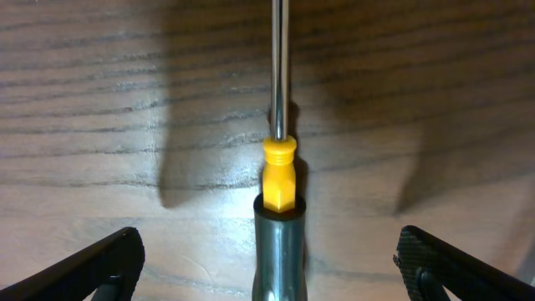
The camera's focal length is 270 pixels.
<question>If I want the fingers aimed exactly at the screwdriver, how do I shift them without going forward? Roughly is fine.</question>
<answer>0.01 m to the right / 0.02 m down</answer>
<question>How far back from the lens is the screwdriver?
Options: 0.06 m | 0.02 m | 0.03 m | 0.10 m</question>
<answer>0.10 m</answer>
